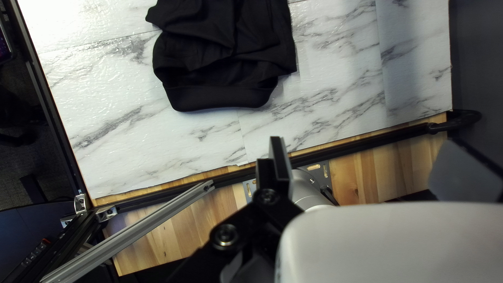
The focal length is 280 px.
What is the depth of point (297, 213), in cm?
9.3
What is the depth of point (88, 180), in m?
0.513
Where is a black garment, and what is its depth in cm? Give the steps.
Pixel: (224, 47)
Edges: (153, 56), (294, 48)
Size in the image = √((294 − 153)² + (56 − 48)²) = 141 px
True size ≈ 25.1 cm
Distance from the camera = focal length × true size ÷ size in the image = 280 × 25.1 ÷ 141 = 49.8 cm
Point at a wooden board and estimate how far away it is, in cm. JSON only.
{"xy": [378, 174], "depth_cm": 61.1}
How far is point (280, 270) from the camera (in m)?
0.067
